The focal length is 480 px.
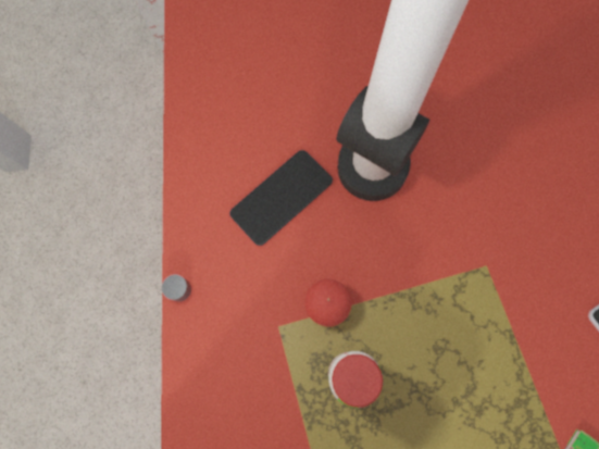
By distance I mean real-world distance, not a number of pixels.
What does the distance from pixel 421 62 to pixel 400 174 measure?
0.255 metres

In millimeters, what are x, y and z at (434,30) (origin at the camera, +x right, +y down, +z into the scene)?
(115, -165, 404)

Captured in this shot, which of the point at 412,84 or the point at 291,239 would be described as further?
the point at 291,239

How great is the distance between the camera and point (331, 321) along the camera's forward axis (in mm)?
618

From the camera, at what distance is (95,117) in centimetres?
171.8

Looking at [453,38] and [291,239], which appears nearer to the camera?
[291,239]

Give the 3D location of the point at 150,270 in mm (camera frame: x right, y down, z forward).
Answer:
(-488, 150, 1562)

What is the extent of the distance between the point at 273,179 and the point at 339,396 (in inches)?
13.08

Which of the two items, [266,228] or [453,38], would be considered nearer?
[266,228]

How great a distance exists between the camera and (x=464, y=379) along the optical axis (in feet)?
2.090

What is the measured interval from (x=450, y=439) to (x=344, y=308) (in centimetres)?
21.8

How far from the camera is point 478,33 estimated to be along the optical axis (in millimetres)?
774

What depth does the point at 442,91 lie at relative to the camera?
749 millimetres

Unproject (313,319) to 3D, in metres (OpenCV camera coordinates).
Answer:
(0.019, 0.124, 0.627)

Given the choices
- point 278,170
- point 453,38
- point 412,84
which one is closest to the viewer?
point 412,84

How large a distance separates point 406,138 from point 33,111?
164.6cm

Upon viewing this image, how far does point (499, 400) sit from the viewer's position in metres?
0.628

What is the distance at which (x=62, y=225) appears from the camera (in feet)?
5.301

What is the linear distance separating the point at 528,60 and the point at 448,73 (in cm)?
13.0

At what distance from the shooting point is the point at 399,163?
22.19 inches

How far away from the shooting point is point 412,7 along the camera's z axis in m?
0.390

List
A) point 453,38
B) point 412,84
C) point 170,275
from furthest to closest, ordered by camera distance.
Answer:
point 453,38 > point 170,275 > point 412,84

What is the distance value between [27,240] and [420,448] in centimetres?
147.8
